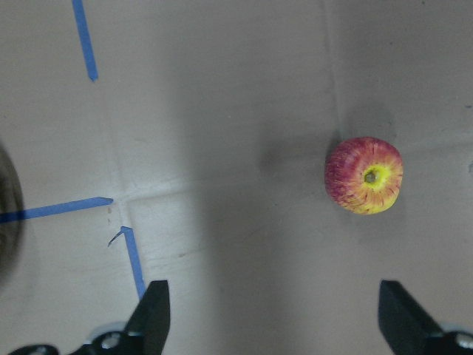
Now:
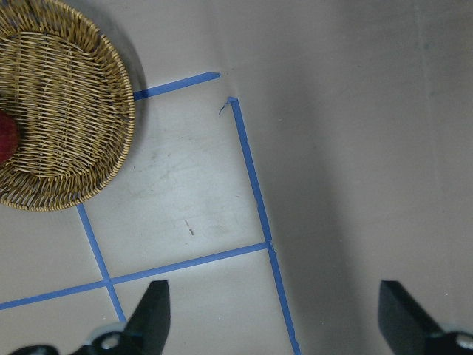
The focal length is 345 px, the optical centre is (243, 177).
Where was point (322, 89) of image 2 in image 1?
[232, 227]
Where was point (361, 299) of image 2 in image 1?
out of view
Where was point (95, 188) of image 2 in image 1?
out of view
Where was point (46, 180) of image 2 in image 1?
out of view
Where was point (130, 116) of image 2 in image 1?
out of view
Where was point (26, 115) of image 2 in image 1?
out of view
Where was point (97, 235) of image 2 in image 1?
out of view
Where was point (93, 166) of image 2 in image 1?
out of view
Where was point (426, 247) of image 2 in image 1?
out of view
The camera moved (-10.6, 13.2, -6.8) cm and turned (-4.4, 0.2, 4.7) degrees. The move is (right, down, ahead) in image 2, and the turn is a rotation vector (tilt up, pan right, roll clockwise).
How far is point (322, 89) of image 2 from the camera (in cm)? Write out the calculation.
Match in image 1: (232, 227)
Lens distortion: small
With the camera's turn undone = (232, 227) rotated by (4.4, -0.2, -4.7) degrees = (234, 201)
Disparity in y = 201 - 89 = 112 px
Pixels from centre = 201 - 177 = 24 px
Depth = (focal length · move down - pixels from centre · move ahead) / disparity = (345 · 13.2 - 24 · (-6.8)) / 112 = (4554 - (-163.2)) / 112 = 4717.2 / 112 = 42.1 cm
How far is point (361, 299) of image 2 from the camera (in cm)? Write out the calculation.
Match in image 1: out of view, so can't triangulate
Depth by eye ≈ 49.0 cm
